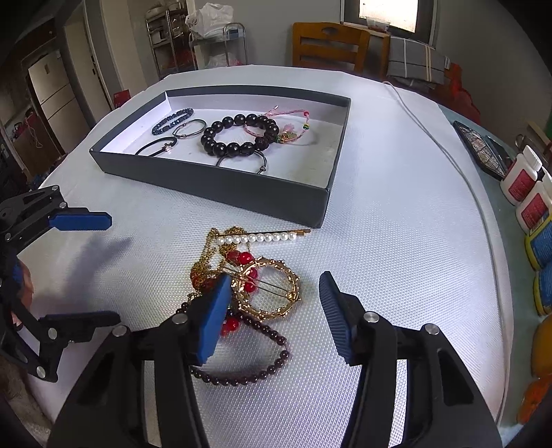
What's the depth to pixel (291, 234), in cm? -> 14.8
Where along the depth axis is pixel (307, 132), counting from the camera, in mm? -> 226
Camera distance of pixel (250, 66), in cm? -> 45.2
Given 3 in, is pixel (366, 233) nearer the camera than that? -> No
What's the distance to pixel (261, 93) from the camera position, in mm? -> 239
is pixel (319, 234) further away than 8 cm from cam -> Yes
